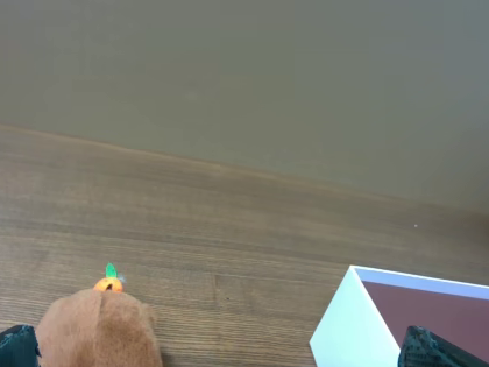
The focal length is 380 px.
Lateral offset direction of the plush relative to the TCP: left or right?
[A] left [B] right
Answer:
A
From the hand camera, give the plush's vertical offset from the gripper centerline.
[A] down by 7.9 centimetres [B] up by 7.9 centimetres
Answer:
A
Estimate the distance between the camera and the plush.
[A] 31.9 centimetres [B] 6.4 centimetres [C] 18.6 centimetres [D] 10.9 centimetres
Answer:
C
